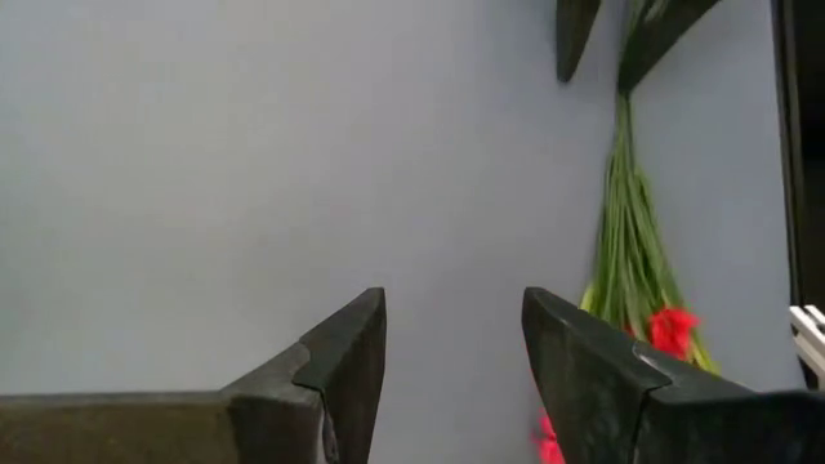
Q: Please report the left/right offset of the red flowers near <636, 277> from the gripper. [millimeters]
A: 110 mm right, roughly.
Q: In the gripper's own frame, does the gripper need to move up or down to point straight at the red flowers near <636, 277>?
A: It's down.
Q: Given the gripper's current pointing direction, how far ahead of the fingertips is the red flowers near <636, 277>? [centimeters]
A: The red flowers near <636, 277>: 11.0 cm.
